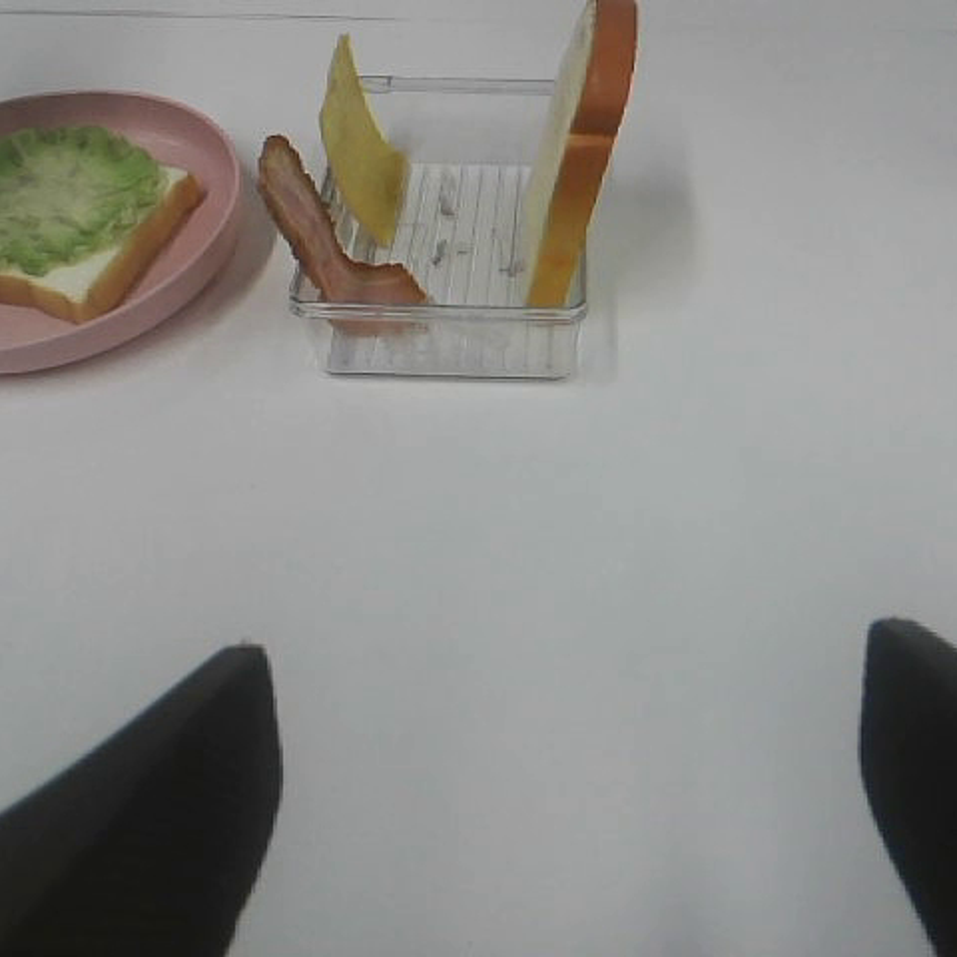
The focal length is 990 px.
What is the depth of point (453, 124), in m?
0.569
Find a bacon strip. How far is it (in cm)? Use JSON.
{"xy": [296, 204], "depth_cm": 43.9}
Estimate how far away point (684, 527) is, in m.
0.419
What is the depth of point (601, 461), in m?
0.443
